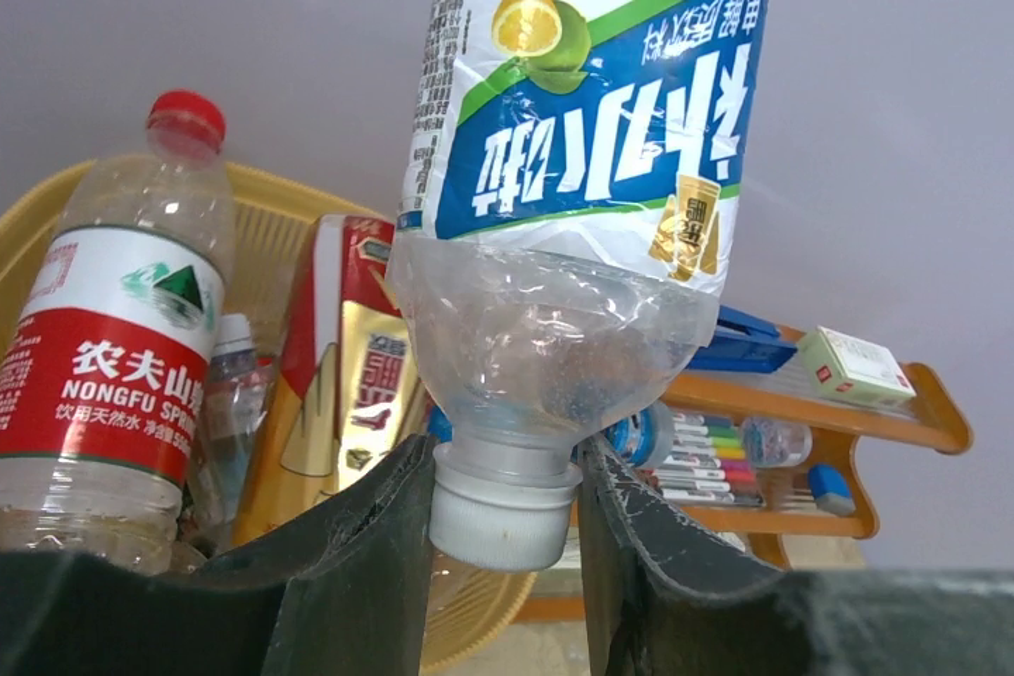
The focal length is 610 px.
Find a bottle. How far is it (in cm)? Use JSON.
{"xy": [72, 468], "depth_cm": 18.2}
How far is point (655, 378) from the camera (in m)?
0.111
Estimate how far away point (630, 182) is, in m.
0.100
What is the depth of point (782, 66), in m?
0.384
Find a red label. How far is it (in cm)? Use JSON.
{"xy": [97, 393], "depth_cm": 19.1}
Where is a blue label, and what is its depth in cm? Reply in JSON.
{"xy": [558, 154], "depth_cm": 10.0}
